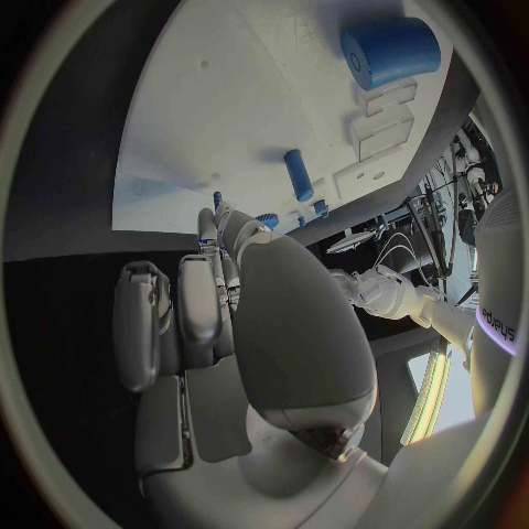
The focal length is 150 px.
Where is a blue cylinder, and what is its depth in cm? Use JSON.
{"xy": [300, 179], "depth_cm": 11.8}
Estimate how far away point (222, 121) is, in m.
0.085
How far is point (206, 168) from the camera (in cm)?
12.2
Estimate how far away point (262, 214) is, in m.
0.261
